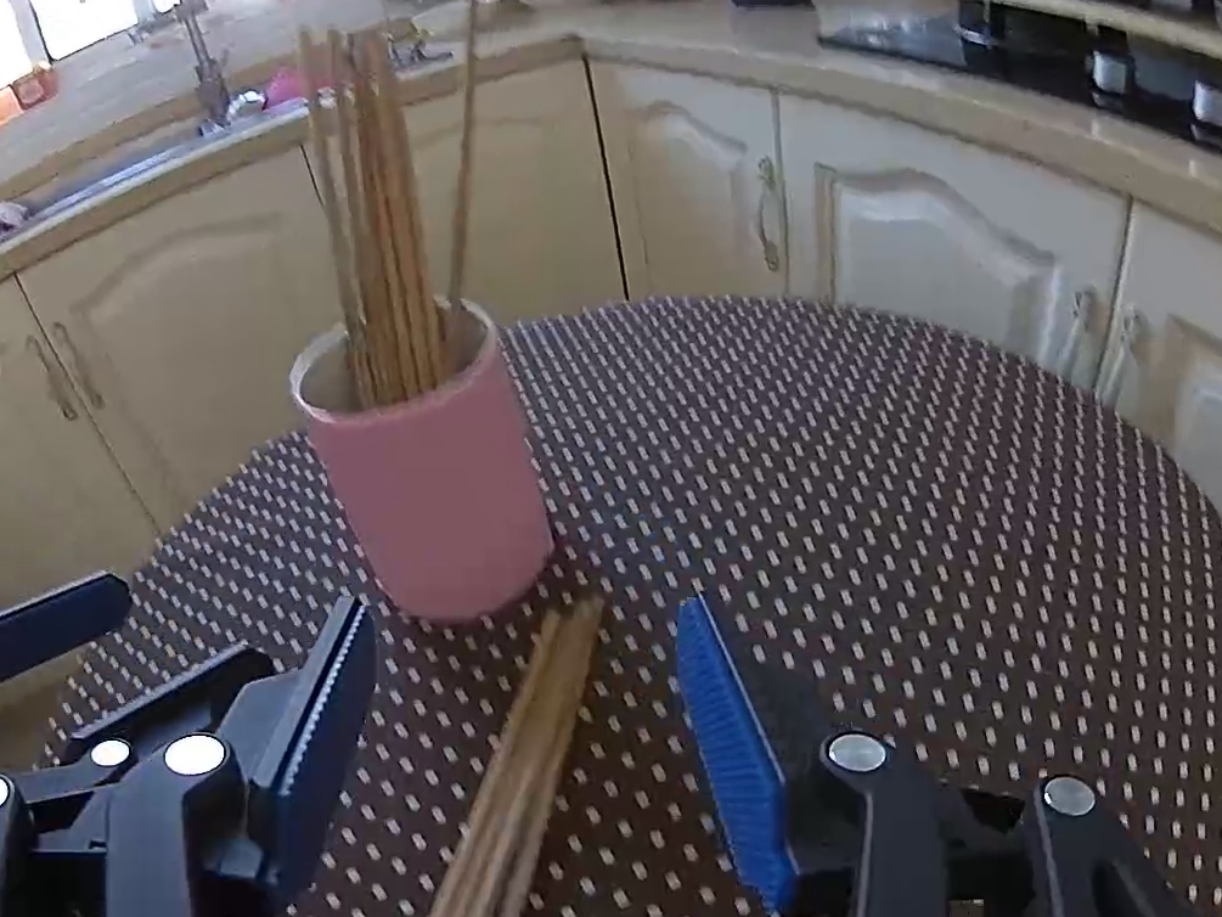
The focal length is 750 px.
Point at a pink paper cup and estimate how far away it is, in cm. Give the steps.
Position in the image: (437, 487)
Edges: (336, 496), (528, 435)
Apparent size = √((528 − 336)² + (496 − 435)²) = 201 px
True size ≈ 7.8 cm
Distance from the camera = focal length × true size / apparent size = 750 × 7.8 / 201 = 29.1 cm
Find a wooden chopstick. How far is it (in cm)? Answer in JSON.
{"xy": [585, 629], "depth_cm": 29.0}
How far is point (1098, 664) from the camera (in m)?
0.223
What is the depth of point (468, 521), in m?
0.278
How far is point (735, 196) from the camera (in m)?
0.885
